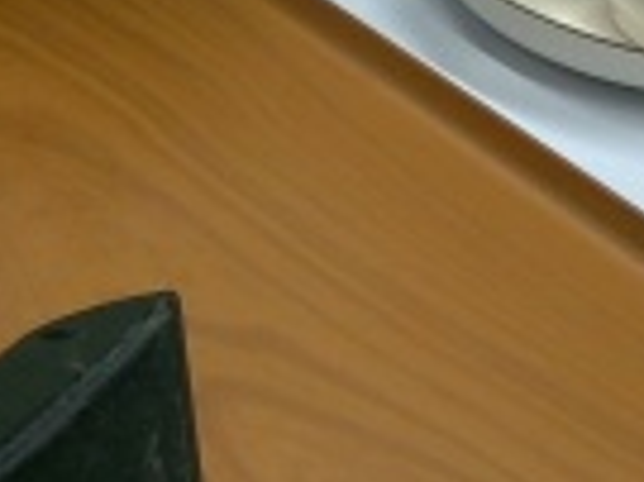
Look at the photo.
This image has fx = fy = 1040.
[request] Who is nearer to the camera, the surface at (593, 107) or the surface at (121, 155)?
(A) the surface at (593, 107) (B) the surface at (121, 155)
[reply] (B)
[request] Report the depth value at the surface at (641, 193).
(A) 14in (B) 6in (C) 3in
[reply] (A)
[request] the surface at (183, 298) vs the surface at (135, 384), which is further away
(A) the surface at (135, 384) (B) the surface at (183, 298)
[reply] (B)
[request] Please determine whether the surface at (546, 64) is closer to the camera than the surface at (107, 479).
(A) Yes (B) No
[reply] (B)
[request] How far is it from the surface at (546, 64) over to the surface at (641, 193)?
(A) 3in (B) 1in (C) 2in (D) 6in
[reply] (A)
